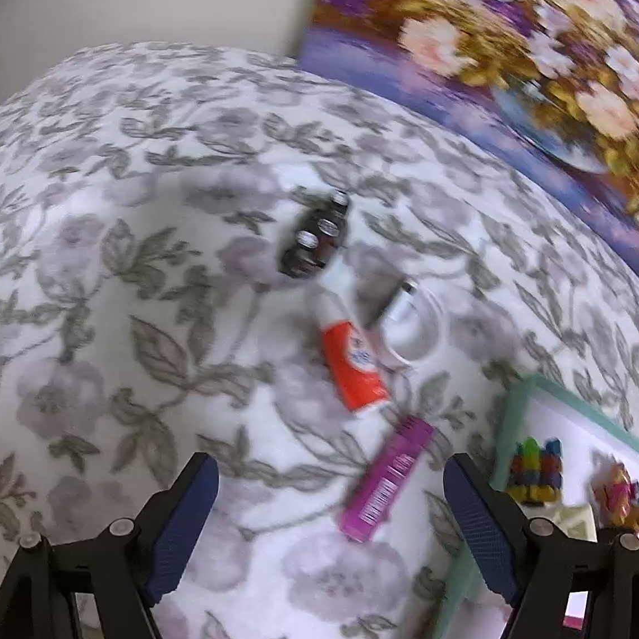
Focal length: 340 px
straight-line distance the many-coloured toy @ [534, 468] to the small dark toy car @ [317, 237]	8 in
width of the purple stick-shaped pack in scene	1 in
